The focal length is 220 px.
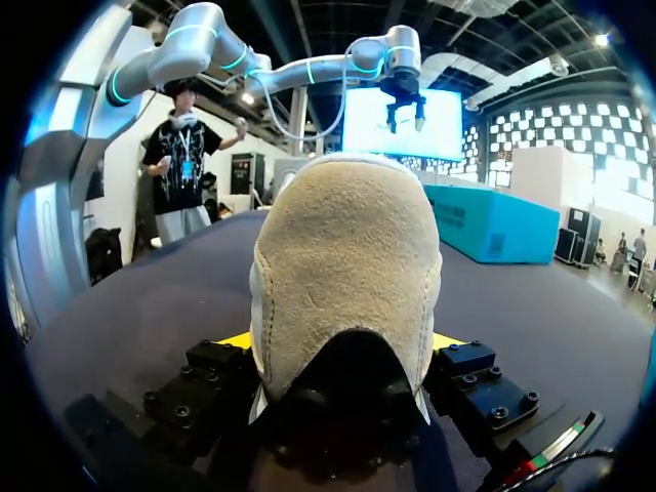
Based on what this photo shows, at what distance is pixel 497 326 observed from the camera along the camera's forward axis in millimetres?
169

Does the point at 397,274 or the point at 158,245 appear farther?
the point at 158,245

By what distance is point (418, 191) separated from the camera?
75mm

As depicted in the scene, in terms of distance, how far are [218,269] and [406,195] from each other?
28.2 centimetres

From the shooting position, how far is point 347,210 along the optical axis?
0.069 m

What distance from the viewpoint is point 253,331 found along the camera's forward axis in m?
0.079

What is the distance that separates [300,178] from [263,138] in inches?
261.20

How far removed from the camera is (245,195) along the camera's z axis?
4149mm

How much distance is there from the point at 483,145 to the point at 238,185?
6.728m

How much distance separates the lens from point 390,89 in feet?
1.448

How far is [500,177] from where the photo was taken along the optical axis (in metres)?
4.517

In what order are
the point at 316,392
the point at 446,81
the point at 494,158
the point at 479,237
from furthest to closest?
1. the point at 494,158
2. the point at 446,81
3. the point at 479,237
4. the point at 316,392

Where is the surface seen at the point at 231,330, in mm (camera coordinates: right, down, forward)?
(-92, 65, 154)

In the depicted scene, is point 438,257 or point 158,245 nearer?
point 438,257

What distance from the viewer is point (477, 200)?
0.357 m

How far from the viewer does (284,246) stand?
0.236 feet

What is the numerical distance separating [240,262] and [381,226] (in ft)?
0.927

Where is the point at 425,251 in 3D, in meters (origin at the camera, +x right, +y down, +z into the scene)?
(0.030, 0.000, 0.073)

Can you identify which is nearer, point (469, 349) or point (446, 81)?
point (469, 349)

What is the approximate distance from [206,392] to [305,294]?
1.96 inches

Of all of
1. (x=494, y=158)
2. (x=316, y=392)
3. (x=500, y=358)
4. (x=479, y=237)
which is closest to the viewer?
(x=316, y=392)

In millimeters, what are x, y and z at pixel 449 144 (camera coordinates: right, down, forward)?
(831, -838, 1376)

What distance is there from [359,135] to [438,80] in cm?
462.3
